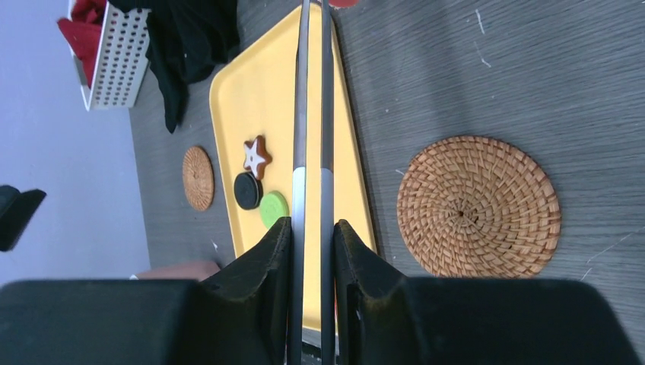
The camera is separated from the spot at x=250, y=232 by 414 millimeters.
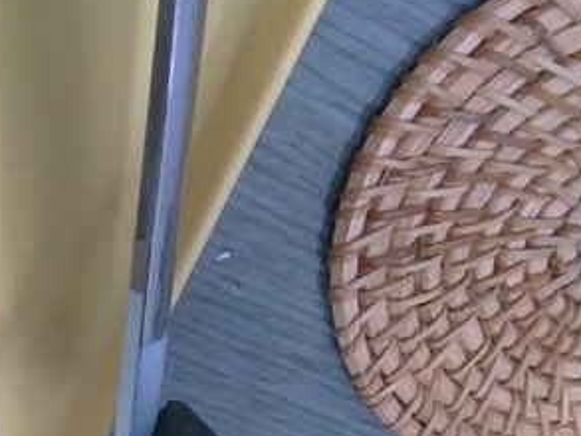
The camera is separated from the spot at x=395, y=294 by 164 millimeters.
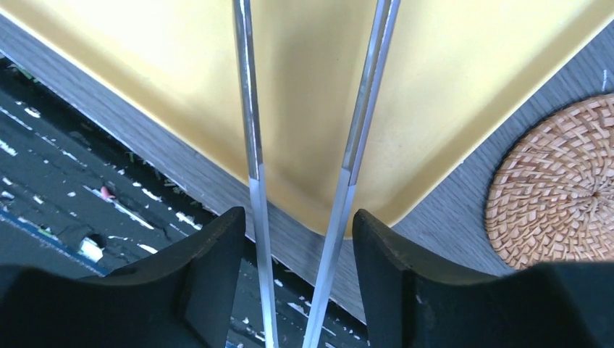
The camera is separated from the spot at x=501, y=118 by 135 millimeters.
